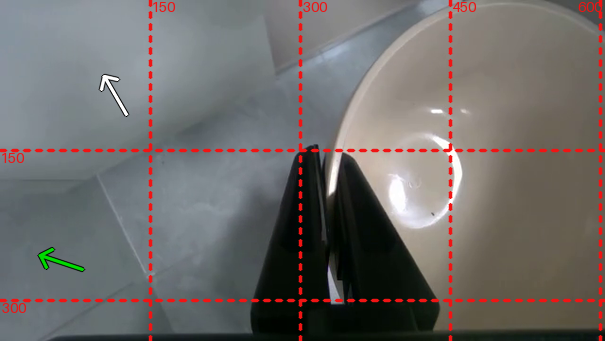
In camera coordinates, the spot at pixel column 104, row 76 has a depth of 307 millimeters.
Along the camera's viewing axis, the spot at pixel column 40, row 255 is 447 millimeters out.
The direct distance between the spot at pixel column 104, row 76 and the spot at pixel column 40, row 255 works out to 318 millimeters.
